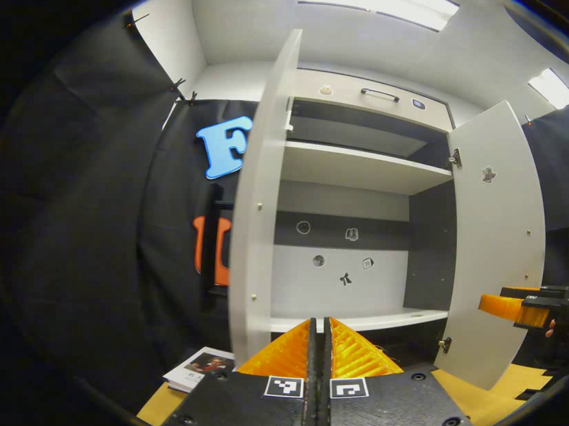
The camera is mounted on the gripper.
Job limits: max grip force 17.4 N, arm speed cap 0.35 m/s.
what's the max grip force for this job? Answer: 17.4 N
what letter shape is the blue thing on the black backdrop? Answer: A capital F
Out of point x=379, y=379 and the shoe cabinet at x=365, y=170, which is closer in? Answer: point x=379, y=379
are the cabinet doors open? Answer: Yes, both doors are swung open.
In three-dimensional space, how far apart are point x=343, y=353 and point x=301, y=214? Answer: approximately 61.2 cm
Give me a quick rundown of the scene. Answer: A white cabinet stands with its doors open, showing mostly bare shelves and a few small stickers or outlines on the back panel. Black fabric hangs to the left with a blue letter and an orange shape on it, and the gripper's orange fingers are at the bottom.
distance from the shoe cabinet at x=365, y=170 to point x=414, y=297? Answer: approximately 49.5 cm
